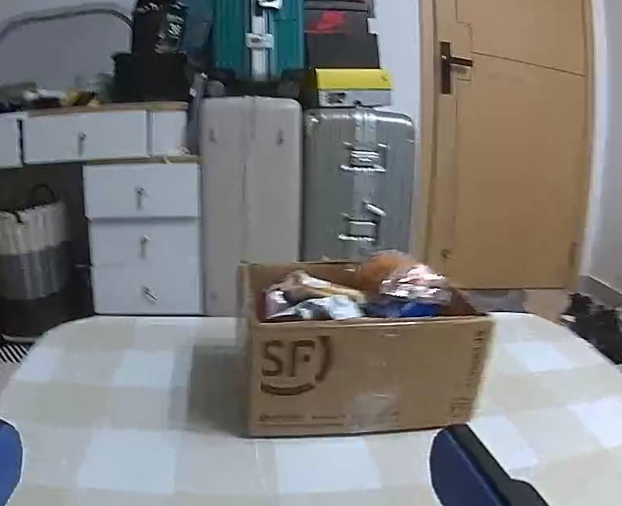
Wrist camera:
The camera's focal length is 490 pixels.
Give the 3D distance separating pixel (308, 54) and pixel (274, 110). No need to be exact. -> 0.3 m
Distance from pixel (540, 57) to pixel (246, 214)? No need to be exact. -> 1.7 m
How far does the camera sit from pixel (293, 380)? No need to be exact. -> 0.4 m
